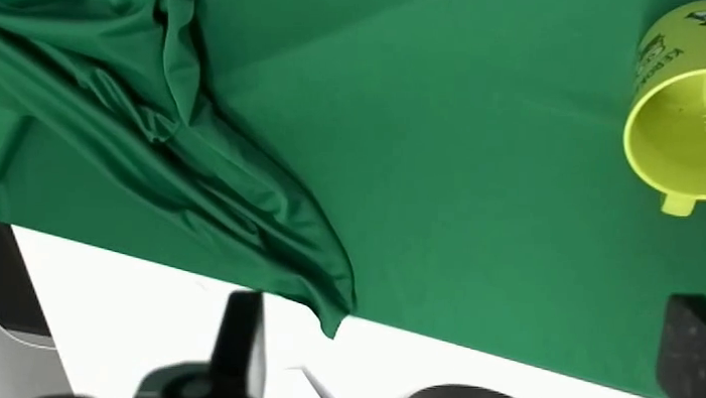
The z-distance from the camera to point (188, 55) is 592 mm.
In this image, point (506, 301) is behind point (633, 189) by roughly 106 mm.
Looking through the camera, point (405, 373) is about 780 mm away.
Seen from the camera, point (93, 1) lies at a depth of 591 mm.
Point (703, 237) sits 566 mm from the camera.
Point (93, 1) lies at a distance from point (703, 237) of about 508 mm.
